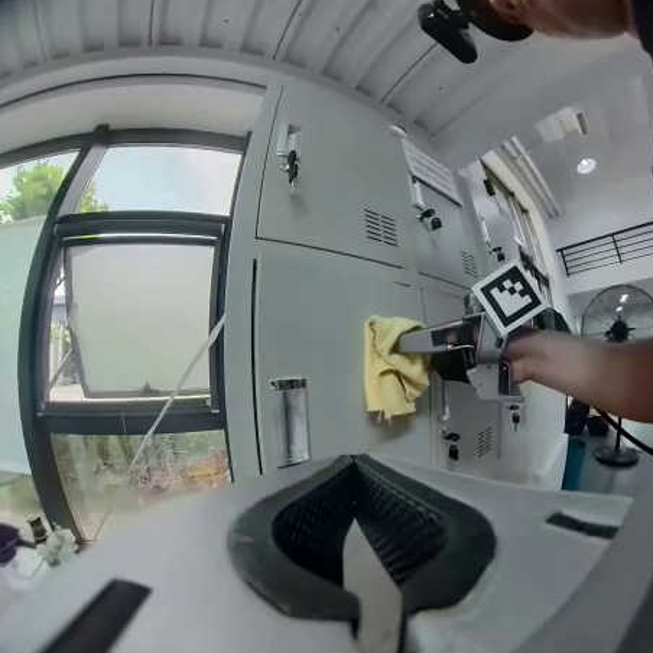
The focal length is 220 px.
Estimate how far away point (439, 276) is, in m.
0.429
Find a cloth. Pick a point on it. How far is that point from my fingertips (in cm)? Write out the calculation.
Where the fingertips would meet: pixel (362, 448), depth ≈ 11.0 cm
Cloth: pixel (390, 364), depth ≈ 29.6 cm
Forward = object depth − fingertip depth = 29.6 − 11.0 = 18.6 cm
Right of the fingertips ≈ 5.1 cm
Down from the fingertips ≈ -3.1 cm
Distance = √(forward² + right² + down²) = √(18.6² + 5.1² + (-3.1)²) = 19.5 cm
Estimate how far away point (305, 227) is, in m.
0.289
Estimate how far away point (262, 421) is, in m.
0.219
